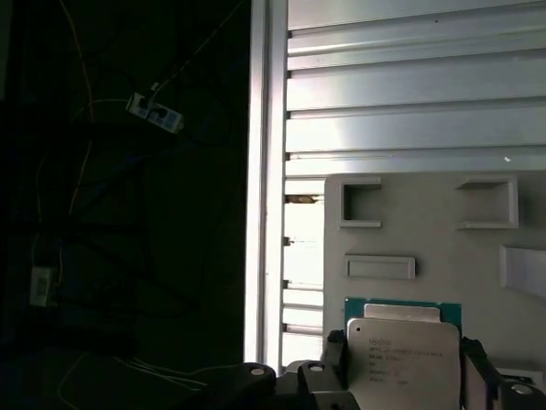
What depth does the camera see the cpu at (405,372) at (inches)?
About 5.1 in.

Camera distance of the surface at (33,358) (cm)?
About 124.4 cm.

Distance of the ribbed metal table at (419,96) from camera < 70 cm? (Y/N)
Y.

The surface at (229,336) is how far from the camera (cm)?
About 107.5 cm.

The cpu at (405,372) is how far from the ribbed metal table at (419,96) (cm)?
About 25.3 cm.

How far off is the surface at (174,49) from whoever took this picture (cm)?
About 120.8 cm.

